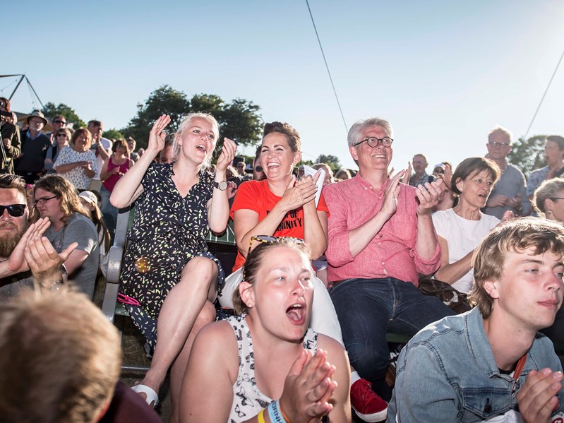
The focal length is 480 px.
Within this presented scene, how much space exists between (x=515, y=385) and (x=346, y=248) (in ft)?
4.73

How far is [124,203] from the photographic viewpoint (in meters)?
3.33

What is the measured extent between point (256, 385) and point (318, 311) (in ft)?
2.64

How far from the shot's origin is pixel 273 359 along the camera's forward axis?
2102mm

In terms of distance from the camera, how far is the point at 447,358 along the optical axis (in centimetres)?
200

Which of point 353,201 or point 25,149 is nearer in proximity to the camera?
point 353,201

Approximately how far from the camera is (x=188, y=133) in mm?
3528

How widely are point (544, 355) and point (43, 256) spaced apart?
254 cm

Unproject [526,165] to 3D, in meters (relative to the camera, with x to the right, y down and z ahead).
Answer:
(25.63, -4.81, 48.17)

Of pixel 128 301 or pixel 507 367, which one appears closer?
pixel 507 367

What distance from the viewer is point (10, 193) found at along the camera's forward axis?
2.99 m

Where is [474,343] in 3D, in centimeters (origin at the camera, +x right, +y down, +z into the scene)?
(85, 59, 206)

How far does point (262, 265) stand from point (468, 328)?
976 mm

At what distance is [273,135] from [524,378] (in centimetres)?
218

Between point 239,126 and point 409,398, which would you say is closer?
point 409,398

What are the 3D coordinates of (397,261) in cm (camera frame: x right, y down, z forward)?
(83, 36, 340)

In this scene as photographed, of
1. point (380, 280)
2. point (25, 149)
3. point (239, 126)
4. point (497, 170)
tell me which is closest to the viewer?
point (380, 280)

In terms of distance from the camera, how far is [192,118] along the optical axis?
3621mm

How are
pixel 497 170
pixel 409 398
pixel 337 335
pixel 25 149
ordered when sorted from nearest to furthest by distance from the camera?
pixel 409 398 → pixel 337 335 → pixel 497 170 → pixel 25 149

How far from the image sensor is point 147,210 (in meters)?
3.36

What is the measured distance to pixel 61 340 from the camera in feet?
3.12

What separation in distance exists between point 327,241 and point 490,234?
1.19 m

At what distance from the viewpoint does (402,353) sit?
7.18ft
